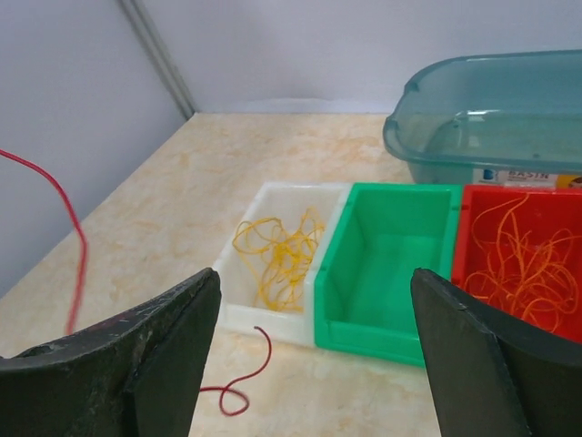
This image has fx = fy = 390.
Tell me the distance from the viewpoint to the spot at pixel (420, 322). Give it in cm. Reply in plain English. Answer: Looking through the camera, the spot at pixel (420, 322) is about 13.4 cm away.
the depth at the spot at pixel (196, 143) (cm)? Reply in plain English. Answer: The depth at the spot at pixel (196, 143) is 81.5 cm.
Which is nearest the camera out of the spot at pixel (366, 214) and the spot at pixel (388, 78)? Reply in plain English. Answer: Of the spot at pixel (366, 214) and the spot at pixel (388, 78), nearest the camera position is the spot at pixel (366, 214).
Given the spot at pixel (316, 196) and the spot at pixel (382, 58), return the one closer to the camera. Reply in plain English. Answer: In the comparison between the spot at pixel (316, 196) and the spot at pixel (382, 58), the closer to the camera is the spot at pixel (316, 196).
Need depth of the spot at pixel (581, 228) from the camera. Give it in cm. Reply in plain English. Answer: The camera is separated from the spot at pixel (581, 228) by 33.2 cm.
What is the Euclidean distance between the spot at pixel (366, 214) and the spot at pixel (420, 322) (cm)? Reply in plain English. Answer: Measured in 3D, the distance from the spot at pixel (366, 214) to the spot at pixel (420, 322) is 32.2 cm.
